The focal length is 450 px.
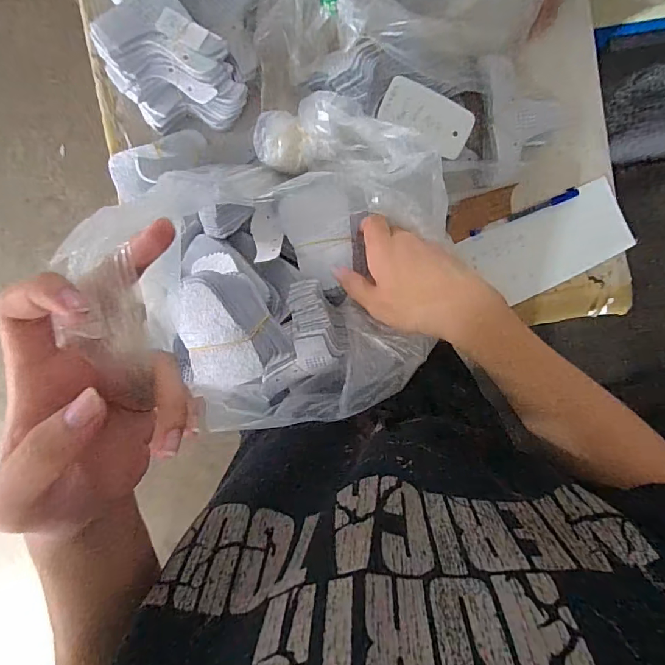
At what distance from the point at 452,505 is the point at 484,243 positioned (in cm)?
37.1

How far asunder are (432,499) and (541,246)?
405 millimetres

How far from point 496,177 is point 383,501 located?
0.396m

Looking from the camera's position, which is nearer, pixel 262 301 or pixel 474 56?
pixel 262 301

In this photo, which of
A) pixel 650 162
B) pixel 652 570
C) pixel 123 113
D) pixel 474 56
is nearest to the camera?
pixel 652 570

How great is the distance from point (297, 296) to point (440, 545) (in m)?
0.266

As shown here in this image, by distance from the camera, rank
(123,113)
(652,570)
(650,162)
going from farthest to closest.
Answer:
(650,162) > (123,113) > (652,570)

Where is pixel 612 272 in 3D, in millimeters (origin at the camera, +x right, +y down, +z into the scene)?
(356, -76, 577)

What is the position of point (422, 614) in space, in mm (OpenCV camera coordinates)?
(44, 138, 222)

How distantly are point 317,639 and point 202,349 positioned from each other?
257 millimetres

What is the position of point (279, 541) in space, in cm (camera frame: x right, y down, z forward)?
(-3.5, 14.0, 30.4)

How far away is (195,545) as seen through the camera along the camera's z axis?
0.970 feet

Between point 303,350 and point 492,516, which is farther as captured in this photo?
point 303,350

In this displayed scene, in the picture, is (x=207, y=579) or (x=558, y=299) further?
(x=558, y=299)

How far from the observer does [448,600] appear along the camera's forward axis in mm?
228

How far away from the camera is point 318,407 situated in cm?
40.5

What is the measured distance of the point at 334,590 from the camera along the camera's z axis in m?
0.238

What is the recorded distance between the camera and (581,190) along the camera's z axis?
57.1cm

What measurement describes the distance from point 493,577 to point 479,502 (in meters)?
0.074

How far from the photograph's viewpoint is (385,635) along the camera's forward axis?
21.3 cm

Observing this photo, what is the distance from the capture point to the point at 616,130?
3.669ft

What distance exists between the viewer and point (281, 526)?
0.313 meters

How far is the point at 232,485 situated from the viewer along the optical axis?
351 mm
